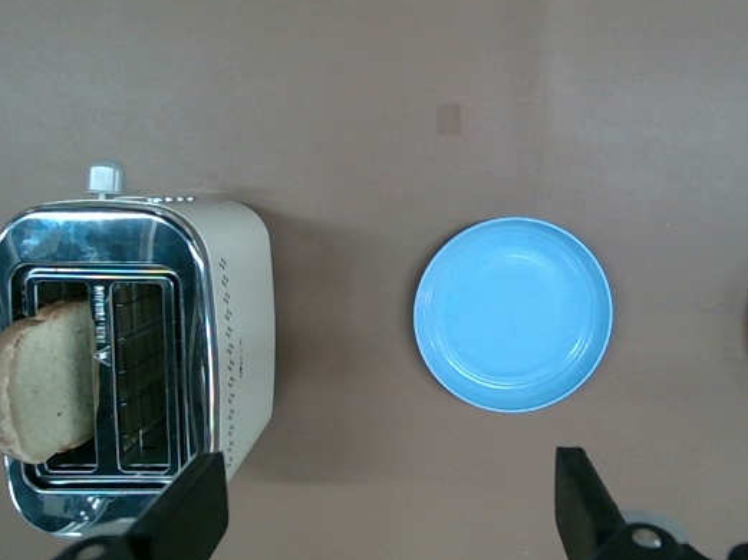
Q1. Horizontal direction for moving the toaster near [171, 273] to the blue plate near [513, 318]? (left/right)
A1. right

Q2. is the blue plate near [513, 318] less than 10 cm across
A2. Nope.

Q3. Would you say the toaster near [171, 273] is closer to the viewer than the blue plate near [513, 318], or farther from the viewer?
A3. closer

